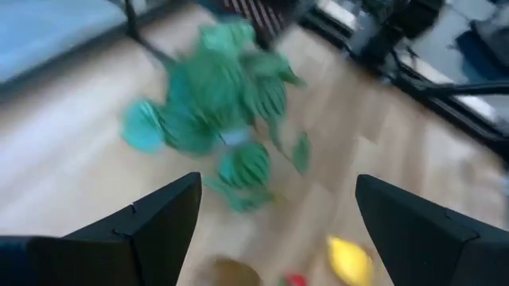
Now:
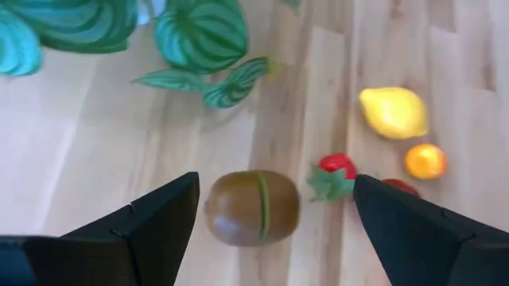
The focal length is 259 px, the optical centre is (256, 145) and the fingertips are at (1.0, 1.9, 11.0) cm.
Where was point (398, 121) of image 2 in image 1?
[352, 272]
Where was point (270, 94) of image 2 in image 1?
[271, 215]
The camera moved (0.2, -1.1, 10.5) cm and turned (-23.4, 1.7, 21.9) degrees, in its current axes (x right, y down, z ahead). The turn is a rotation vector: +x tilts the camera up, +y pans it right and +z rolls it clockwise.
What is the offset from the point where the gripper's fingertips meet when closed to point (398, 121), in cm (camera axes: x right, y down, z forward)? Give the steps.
In image 1: (352, 272)
Lens distortion: small
Without the rotation = (352, 272) rotated by (23.4, -1.7, -21.9) degrees = (354, 121)
Shift in x = 354 - 398 = -44 px
Pixels from centre = 354 - 256 = 98 px
Depth = (focal length * move right - pixels from centre * move ahead) / shift = (259 * 0.2 - 98 * 10.5) / (-44) = (51.8 - 1029) / (-44) = -977.2 / (-44) = 22.2 cm
Right of the camera ≈ 12.4 cm
Down from the camera ≈ -2.0 cm
From the fingertips = (right, down, depth) - fingertips = (12.4, -2.0, 22.2) - (1.0, 1.9, 11.0) = (11.4, -3.9, 11.2) cm
Would the fingertips close on that exact spot? no
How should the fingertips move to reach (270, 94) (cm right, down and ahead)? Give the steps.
In image 1: (271, 215)
Lens distortion: small
Without the rotation = (271, 215) rotated by (23.4, -1.7, -21.9) degrees = (268, 101)
Shift in y = 101 - 94 = 7 px, too small to triangulate
Depth by eye ≈ 23.0 cm
Right of the camera = (x - centre x) * depth / focal length = (270 - 256) * 23.0 / 259 = 1.2 cm
Down from the camera = (y - centre y) * depth / focal length = (94 - 145) * 23.0 / 259 = -4.5 cm
From the fingertips = (right, down, depth) - fingertips = (1.2, -4.5, 23.0) - (1.0, 1.9, 11.0) = (0.2, -6.4, 12.0) cm
Would the fingertips close on that exact spot? no
